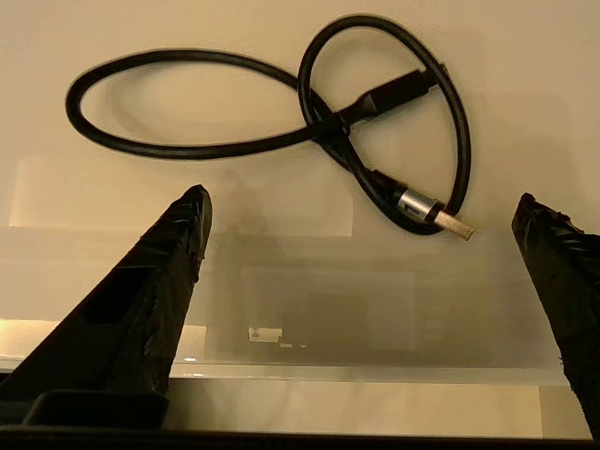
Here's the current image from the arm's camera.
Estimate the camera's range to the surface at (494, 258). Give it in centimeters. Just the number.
14
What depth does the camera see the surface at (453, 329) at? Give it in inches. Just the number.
5
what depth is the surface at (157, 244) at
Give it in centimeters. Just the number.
10
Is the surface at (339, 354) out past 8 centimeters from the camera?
yes
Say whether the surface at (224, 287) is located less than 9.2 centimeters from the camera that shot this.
no
